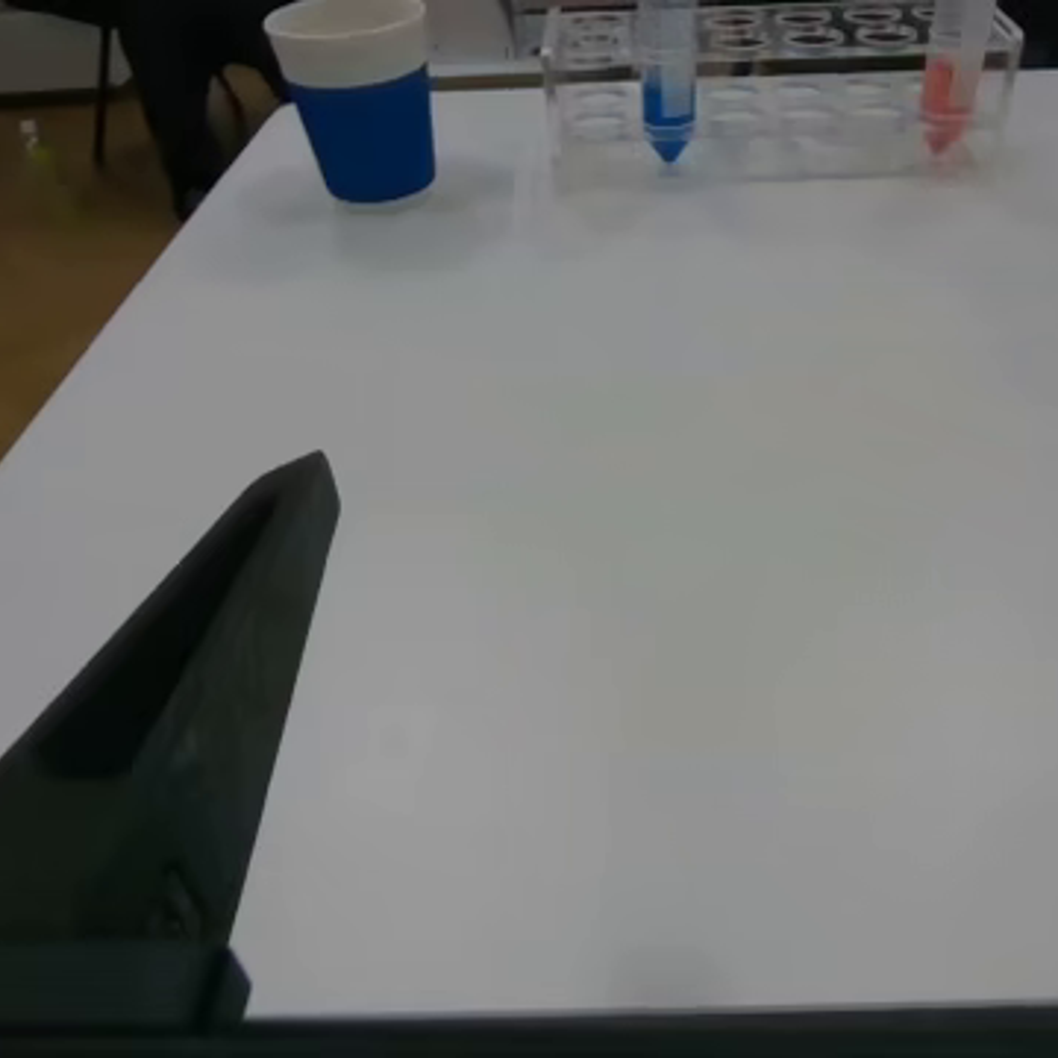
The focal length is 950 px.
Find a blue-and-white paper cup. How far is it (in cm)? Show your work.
Position in the image: (345, 42)
Edges: (297, 106), (426, 97)
Size in the image = √((426 - 297)² + (106 - 97)²) = 129 px
Physical size ≈ 6.2 cm
Depth = focal length · physical size / size in the image = 950 · 6.2 / 129 = 45.7 cm
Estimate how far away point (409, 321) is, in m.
0.42
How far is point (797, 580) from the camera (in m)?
0.30
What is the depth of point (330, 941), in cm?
21.9
